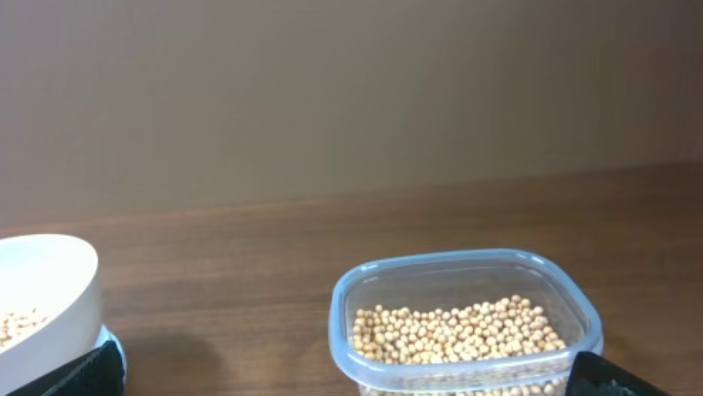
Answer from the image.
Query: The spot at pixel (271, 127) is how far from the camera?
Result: Roughly 23.4 in.
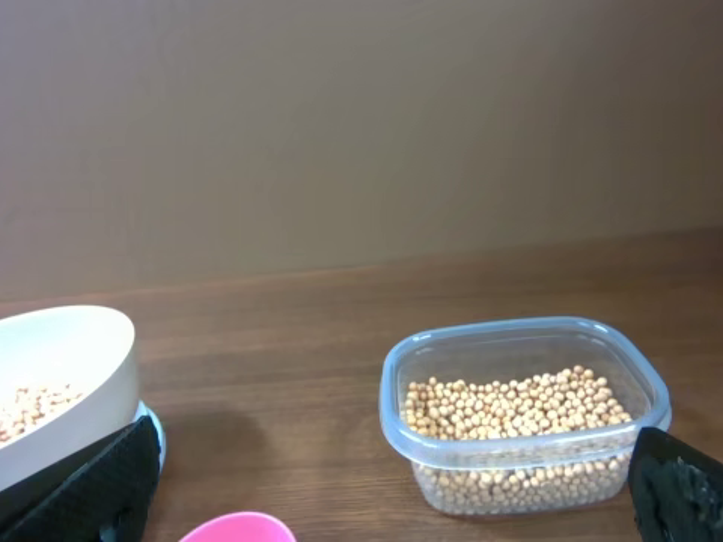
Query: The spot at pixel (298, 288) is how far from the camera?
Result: Roughly 23.8 in.
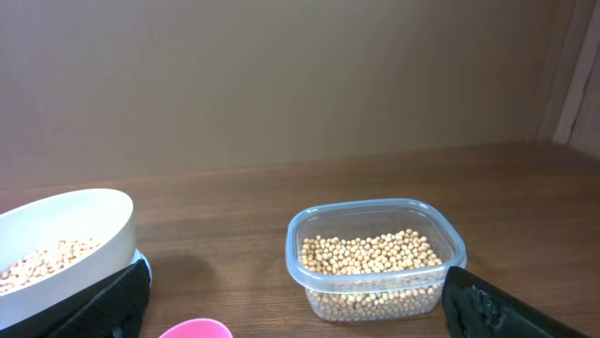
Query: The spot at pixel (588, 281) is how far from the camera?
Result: Roughly 12.2 in.
